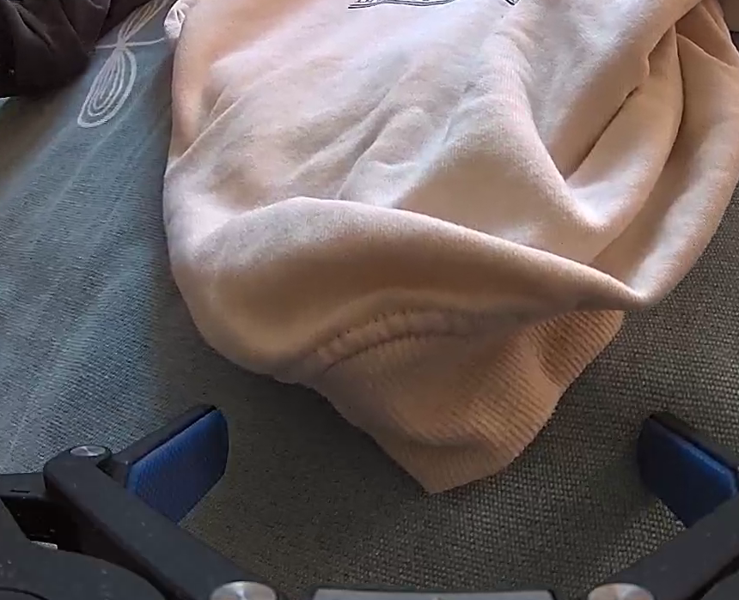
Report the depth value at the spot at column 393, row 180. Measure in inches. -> I'd say 6.5 in.
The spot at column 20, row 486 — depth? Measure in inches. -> Close to 3.3 in.
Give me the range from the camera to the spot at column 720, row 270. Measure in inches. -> Somewhere near 6.3 in.
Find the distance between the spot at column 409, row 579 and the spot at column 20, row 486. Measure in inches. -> About 3.7 in.
